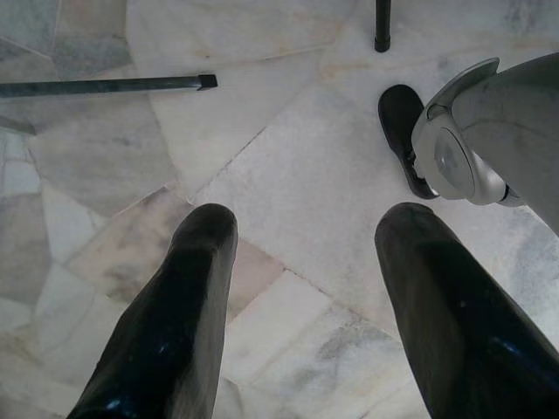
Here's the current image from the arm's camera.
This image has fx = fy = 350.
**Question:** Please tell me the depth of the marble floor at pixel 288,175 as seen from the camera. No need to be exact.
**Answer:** Looks like 62 centimetres.

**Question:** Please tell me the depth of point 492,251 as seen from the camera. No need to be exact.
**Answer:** Looks like 58 centimetres.

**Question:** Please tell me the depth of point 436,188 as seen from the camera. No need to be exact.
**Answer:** Looks like 35 centimetres.

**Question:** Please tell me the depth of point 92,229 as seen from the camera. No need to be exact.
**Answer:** Looks like 71 centimetres.

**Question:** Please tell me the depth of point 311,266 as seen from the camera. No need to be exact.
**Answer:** Looks like 64 centimetres.

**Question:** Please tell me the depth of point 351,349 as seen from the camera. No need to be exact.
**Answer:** Looks like 66 centimetres.

